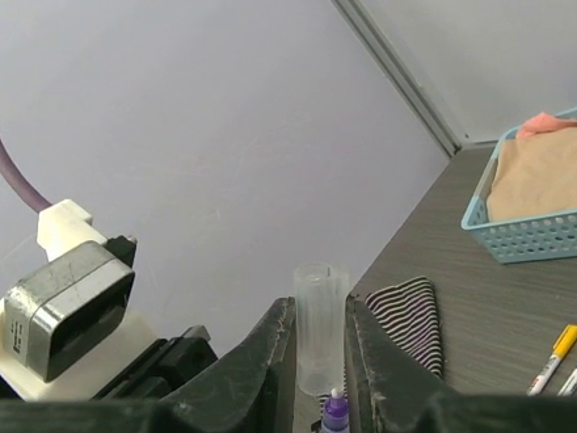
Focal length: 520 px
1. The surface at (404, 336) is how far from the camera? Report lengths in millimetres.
Approximately 686 mm.
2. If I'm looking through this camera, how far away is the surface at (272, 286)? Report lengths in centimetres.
Approximately 90.8 cm.
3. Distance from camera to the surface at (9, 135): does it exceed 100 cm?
No.
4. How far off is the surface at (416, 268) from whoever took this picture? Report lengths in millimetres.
Approximately 801 mm.
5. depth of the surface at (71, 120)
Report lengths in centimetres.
Approximately 76.9 cm.
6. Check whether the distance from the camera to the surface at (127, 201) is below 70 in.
Yes.
